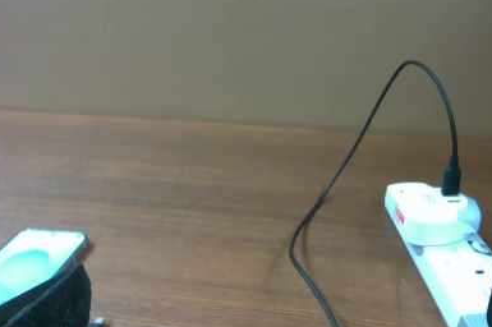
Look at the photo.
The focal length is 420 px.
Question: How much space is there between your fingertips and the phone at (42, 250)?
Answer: around 13.8 in

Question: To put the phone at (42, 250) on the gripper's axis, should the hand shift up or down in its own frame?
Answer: down

